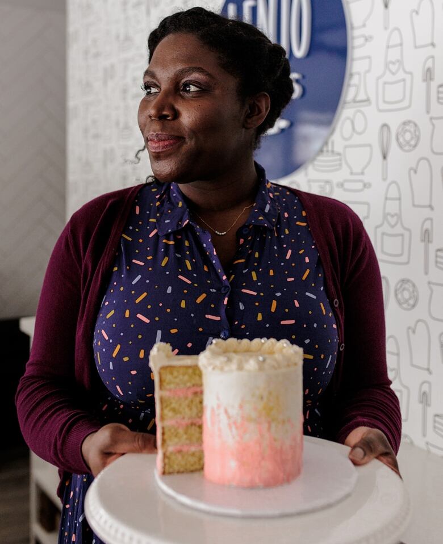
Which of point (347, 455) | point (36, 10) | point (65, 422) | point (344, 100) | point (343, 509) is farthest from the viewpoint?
point (36, 10)

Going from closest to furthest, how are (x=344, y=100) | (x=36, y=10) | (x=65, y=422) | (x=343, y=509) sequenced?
1. (x=343, y=509)
2. (x=65, y=422)
3. (x=344, y=100)
4. (x=36, y=10)

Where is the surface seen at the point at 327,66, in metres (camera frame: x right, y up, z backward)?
(0.27, 0.52, -1.69)

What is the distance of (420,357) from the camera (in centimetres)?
152

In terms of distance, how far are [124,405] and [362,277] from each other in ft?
1.51

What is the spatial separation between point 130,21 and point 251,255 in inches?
73.1

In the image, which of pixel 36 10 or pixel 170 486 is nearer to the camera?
pixel 170 486

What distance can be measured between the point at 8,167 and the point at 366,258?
3.32m

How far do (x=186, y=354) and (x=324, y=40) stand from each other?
103cm

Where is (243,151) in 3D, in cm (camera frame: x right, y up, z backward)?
(4, 21, -116)

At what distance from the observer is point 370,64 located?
1585mm

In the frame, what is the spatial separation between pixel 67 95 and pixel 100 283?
238 centimetres

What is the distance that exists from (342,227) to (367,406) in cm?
31

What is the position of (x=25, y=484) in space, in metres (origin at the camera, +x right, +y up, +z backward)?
(-0.93, -1.01, -3.20)

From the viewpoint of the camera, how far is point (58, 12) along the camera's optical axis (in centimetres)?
408

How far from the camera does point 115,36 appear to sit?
9.03ft

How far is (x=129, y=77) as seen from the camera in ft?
8.74

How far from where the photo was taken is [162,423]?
0.79 metres

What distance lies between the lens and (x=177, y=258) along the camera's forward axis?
108 cm

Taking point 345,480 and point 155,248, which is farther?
point 155,248

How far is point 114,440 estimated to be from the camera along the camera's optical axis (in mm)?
874

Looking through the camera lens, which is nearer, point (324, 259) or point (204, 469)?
point (204, 469)

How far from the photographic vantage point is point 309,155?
70.4 inches
